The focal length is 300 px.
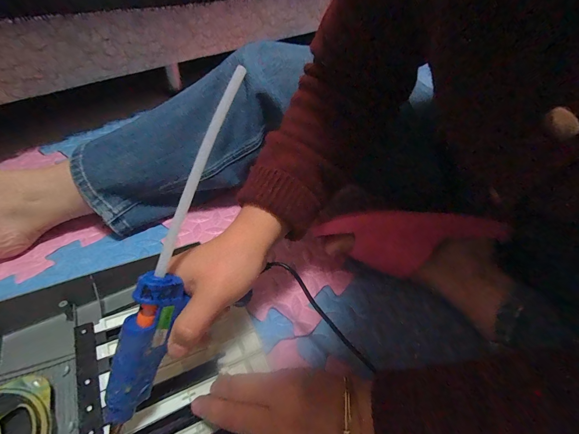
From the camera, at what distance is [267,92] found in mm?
388

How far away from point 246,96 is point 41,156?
0.452 meters

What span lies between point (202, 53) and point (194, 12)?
0.332 feet

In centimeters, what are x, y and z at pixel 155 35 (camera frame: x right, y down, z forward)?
(-29.3, -39.8, 65.0)

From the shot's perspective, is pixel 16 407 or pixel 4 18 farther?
pixel 4 18

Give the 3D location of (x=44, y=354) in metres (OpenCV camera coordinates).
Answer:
(-0.241, 0.135, 0.292)

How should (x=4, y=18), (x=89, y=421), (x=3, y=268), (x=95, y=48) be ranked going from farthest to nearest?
1. (x=95, y=48)
2. (x=4, y=18)
3. (x=3, y=268)
4. (x=89, y=421)

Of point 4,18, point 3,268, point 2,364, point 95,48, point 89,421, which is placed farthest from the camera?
point 95,48

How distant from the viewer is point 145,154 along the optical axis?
0.389 m

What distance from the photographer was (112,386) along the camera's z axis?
203mm

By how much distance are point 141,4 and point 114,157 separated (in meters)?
0.389

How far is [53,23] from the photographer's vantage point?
49.2 centimetres

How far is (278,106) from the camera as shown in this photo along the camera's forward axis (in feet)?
1.298

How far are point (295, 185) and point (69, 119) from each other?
2.011 ft

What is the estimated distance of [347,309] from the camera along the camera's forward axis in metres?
0.364

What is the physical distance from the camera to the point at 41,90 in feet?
1.791

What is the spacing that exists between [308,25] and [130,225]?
39.03 inches

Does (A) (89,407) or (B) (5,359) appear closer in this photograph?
(A) (89,407)

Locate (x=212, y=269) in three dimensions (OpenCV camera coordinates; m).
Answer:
(-0.059, 0.041, 0.227)

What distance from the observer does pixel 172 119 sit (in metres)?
0.388

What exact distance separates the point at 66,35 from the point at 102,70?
9.2 centimetres

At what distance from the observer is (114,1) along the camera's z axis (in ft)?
1.761
